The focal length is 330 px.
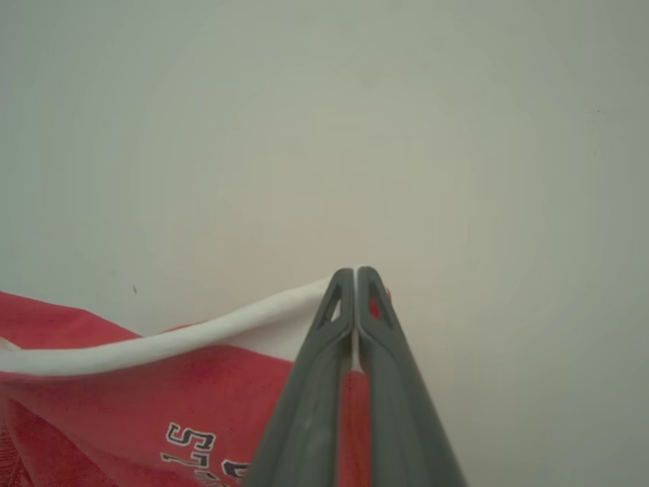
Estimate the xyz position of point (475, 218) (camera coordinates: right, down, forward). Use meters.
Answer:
(0.119, -0.021, 0.250)

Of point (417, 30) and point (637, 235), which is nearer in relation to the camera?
point (637, 235)

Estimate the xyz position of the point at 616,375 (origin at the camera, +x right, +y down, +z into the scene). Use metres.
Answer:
(0.217, 0.098, 0.212)

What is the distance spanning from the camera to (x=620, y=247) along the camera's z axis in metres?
0.210

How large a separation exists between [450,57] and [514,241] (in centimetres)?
15.1

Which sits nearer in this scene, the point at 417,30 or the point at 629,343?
the point at 629,343

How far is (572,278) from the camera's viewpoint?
0.733ft

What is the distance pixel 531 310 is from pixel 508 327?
22mm

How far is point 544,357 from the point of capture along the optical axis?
232 mm

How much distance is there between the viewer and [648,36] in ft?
0.663

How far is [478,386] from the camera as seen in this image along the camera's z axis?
0.248 meters

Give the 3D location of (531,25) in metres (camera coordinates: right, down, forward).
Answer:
(0.151, -0.160, 0.232)

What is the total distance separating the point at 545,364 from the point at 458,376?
0.067 meters

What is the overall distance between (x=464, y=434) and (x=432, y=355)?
0.232 ft

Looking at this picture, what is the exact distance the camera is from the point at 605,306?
0.213 m

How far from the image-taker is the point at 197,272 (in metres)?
0.341

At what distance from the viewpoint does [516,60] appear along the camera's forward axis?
238mm

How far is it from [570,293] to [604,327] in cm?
3.4

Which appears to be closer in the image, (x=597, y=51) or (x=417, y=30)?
(x=597, y=51)

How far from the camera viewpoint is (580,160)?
22.1cm

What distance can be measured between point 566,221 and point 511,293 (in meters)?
0.067
